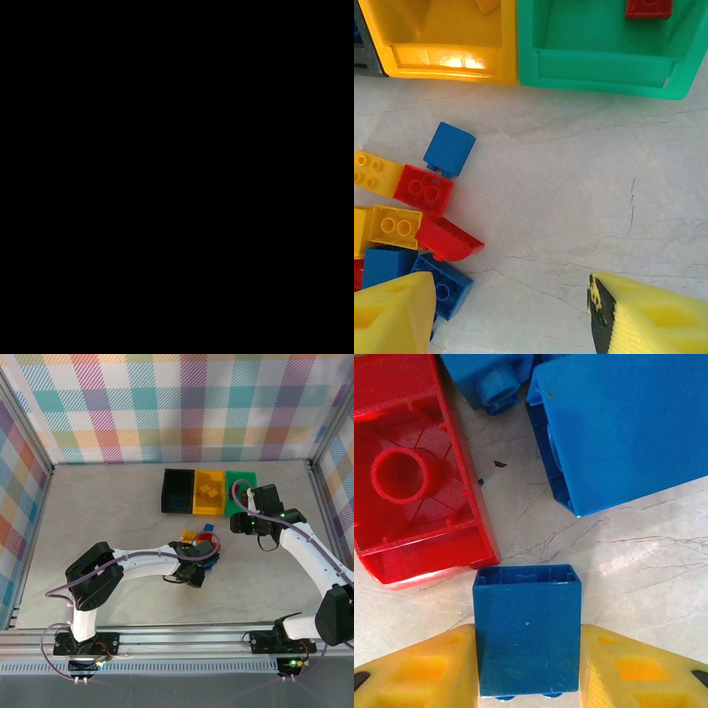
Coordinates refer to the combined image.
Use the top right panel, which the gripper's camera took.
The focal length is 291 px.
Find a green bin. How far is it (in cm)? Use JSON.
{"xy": [605, 74], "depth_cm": 20.6}
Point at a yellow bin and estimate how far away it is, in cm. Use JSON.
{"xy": [451, 62], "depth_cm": 23.3}
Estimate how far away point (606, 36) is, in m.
0.24
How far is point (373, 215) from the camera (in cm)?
25.0
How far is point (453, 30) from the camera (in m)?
0.28
